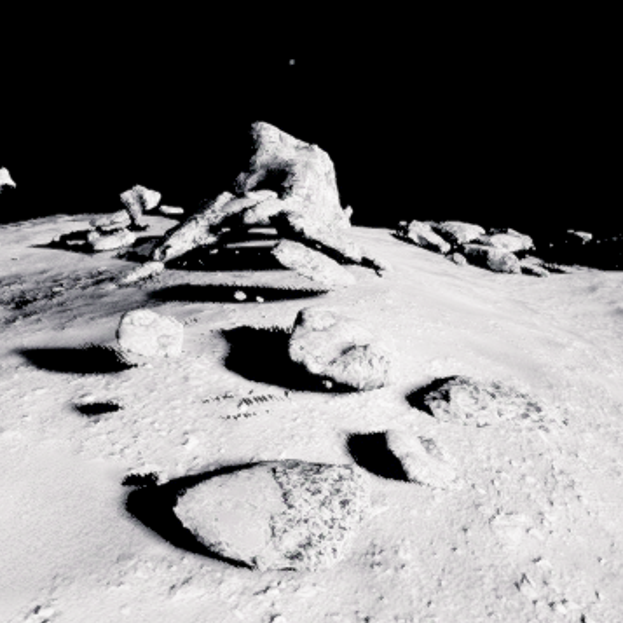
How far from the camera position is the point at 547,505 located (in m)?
3.44

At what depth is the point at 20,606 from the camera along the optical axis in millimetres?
2108

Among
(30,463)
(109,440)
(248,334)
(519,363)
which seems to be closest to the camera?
(30,463)

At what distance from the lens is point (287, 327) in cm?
543

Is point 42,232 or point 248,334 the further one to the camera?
point 42,232

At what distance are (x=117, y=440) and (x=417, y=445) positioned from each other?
1917mm

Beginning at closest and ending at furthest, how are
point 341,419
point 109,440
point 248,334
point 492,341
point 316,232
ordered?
point 109,440
point 341,419
point 248,334
point 492,341
point 316,232

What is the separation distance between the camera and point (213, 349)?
4750 millimetres

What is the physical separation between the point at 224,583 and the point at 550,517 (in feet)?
6.48

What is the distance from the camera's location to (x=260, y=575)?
2.54 meters

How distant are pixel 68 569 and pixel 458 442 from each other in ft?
8.74

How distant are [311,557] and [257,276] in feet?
18.3

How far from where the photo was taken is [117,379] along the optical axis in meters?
4.05

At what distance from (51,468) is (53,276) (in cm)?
586

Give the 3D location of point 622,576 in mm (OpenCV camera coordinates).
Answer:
(1572, 1374, 2969)

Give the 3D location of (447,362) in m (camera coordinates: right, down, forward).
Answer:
(1.18, 0.48, 5.18)

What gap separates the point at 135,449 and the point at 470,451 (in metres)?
2.23

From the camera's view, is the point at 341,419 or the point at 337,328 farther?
the point at 337,328

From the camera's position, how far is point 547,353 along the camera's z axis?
6404 mm

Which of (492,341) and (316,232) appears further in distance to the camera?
(316,232)

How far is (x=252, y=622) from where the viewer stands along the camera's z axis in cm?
225

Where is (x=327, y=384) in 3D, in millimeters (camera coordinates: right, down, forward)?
(96, 546, 4092)

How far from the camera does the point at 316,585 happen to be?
255cm
